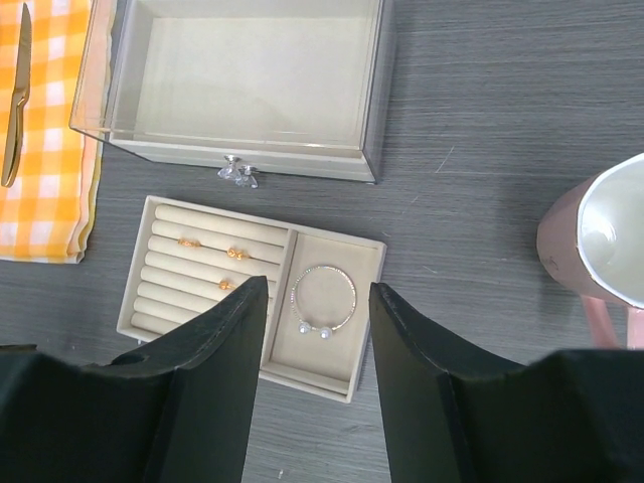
Which way must you shift to be aligned with the orange checked cloth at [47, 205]: left or right?
Hmm, left.
In which direction and by how much should the end effector translate sideways to align with the pink mug?
Estimate: 20.8 centimeters right.
Ignoring left-right and up-down, how far ahead of the fingers along the tool axis is the pink mug?
Close to 11.7 centimeters.
Does the TCP fall short of the orange checked cloth after 53 centimeters along its heading? Yes or no?
no
